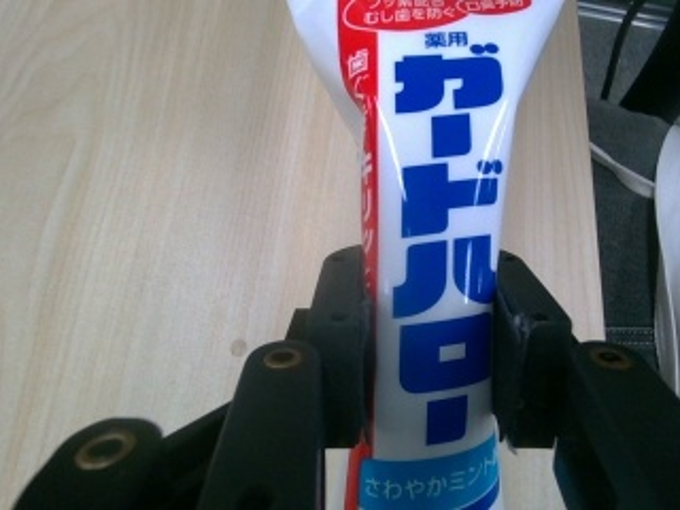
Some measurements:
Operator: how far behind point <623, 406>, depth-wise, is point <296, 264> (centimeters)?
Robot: 13.6cm
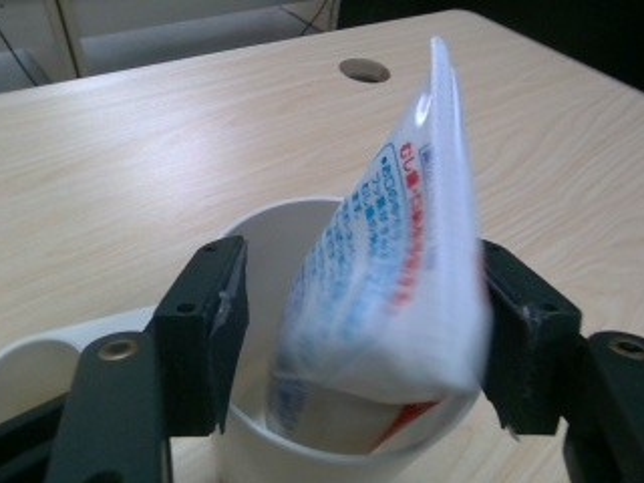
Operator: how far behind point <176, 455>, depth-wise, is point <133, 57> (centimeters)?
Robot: 112.8cm
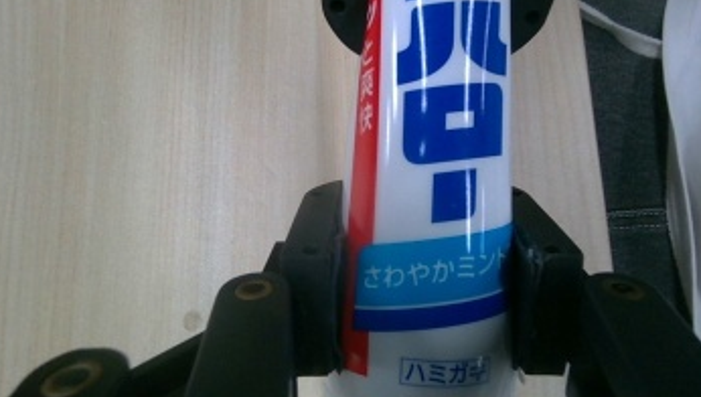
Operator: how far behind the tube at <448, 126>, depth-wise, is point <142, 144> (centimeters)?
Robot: 9.8cm
